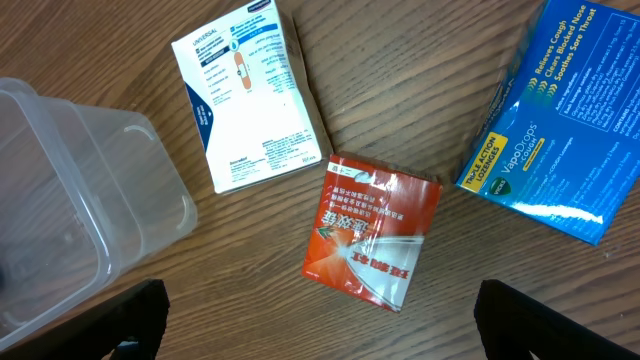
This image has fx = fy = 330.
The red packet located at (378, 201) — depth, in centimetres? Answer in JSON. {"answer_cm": 20.0}
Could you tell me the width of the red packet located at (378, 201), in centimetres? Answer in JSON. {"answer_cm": 6.8}
